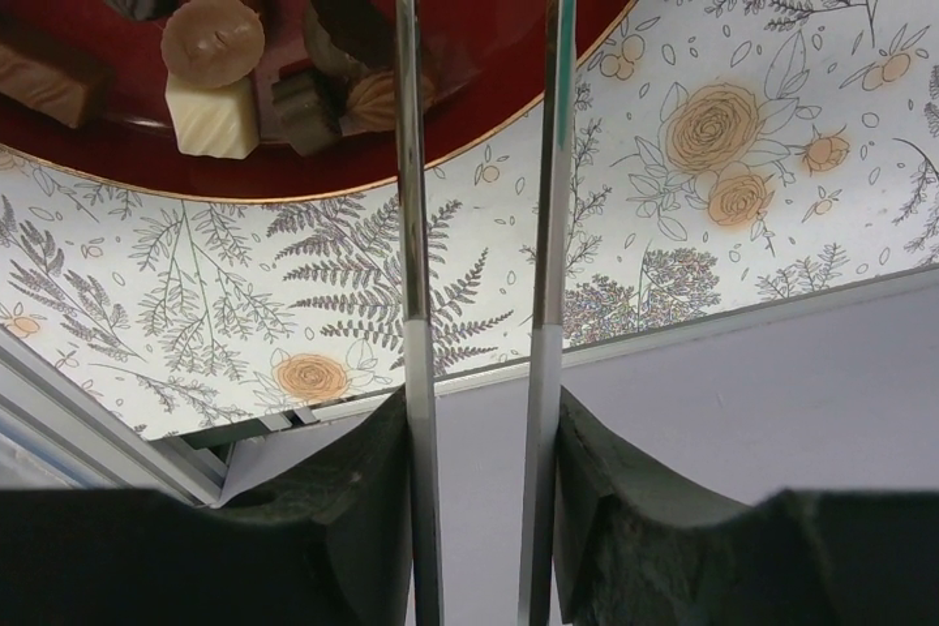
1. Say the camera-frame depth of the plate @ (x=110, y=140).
approximately 20cm
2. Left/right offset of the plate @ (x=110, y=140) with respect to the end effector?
13cm to the left
